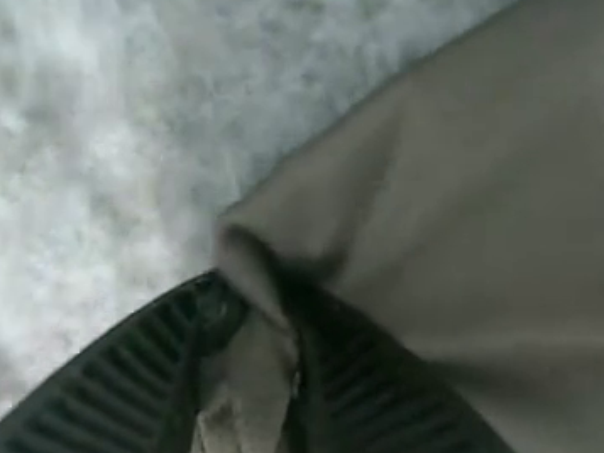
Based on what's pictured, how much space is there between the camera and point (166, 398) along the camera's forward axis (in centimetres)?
9.9

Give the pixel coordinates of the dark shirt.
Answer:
[518,264]

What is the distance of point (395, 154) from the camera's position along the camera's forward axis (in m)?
0.10

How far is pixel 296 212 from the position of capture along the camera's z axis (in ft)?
0.35

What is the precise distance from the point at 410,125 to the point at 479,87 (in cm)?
1.0

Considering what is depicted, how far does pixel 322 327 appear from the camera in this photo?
4.37 inches

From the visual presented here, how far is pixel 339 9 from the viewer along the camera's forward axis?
9.5 centimetres

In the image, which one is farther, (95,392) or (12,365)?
(12,365)

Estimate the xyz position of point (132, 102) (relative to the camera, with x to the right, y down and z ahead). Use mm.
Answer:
(-23, -17, 104)

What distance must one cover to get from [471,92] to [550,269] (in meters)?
0.03

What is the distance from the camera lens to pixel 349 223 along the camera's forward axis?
0.11 metres

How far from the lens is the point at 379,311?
0.376 ft

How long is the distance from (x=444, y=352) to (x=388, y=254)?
0.059ft

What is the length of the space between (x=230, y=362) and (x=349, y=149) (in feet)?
0.13

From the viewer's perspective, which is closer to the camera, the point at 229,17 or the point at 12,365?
the point at 229,17

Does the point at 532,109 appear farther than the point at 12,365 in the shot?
No

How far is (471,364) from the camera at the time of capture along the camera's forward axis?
0.12 meters

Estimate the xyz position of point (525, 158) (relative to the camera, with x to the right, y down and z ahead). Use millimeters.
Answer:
(30, -9, 100)
